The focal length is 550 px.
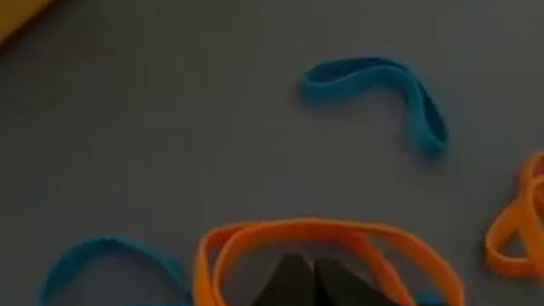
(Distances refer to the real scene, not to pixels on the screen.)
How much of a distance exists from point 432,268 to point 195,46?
0.127m

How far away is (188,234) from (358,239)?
5.1 centimetres

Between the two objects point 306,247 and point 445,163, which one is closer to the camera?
point 306,247

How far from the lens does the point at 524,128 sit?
0.642ft

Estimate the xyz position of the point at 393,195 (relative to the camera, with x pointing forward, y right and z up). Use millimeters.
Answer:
(175, 39, -14)

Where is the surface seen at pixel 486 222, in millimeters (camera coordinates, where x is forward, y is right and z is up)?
(170, 67, -22)

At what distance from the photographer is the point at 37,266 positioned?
15.5cm

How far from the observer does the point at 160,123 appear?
19.2cm

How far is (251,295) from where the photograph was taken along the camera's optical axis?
15.1 cm

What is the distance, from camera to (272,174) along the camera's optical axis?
179 millimetres

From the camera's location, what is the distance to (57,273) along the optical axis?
5.91 inches

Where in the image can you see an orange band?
(316, 241)

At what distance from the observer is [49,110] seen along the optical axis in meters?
0.195

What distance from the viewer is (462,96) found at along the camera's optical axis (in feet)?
0.673

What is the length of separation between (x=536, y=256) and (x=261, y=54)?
12.3 centimetres

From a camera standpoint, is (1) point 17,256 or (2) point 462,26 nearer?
(1) point 17,256

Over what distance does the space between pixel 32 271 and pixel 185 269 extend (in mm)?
44

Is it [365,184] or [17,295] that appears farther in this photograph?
[365,184]
